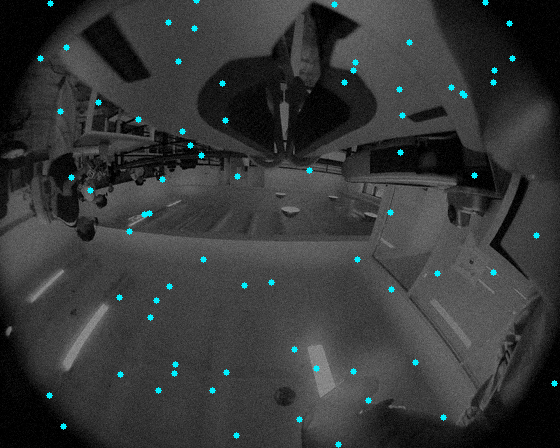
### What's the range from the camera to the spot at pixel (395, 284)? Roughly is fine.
about 5 ft

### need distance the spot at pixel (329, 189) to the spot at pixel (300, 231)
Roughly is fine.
about 11 ft

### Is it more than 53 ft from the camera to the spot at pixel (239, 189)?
no

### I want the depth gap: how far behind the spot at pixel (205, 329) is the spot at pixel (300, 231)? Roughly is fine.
about 12 ft

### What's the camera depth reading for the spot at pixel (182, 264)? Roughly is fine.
about 7 ft

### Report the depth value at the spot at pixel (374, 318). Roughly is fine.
about 6 ft

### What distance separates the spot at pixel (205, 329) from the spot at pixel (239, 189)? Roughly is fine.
about 21 ft

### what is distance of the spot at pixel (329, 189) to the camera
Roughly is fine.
about 24 ft

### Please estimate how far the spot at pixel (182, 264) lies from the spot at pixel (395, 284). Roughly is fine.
about 11 ft

